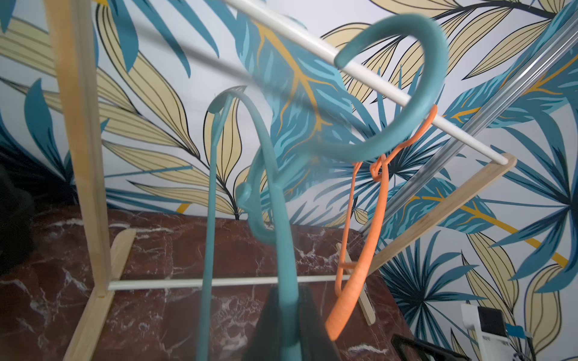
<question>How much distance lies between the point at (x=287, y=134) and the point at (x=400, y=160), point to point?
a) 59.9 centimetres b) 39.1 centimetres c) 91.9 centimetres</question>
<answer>b</answer>
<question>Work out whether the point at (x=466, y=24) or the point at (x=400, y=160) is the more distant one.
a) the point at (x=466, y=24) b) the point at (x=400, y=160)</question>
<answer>b</answer>
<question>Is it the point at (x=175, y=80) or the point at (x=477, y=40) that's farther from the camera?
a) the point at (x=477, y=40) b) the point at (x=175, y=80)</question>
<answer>a</answer>
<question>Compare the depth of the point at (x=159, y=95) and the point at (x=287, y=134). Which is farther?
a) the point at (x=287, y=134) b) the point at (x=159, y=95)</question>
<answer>a</answer>
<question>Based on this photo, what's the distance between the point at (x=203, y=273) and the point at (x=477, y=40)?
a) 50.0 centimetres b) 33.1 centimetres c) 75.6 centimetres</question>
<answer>c</answer>
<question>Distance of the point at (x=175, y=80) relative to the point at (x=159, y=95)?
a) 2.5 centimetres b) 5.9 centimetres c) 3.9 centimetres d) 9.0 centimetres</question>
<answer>c</answer>
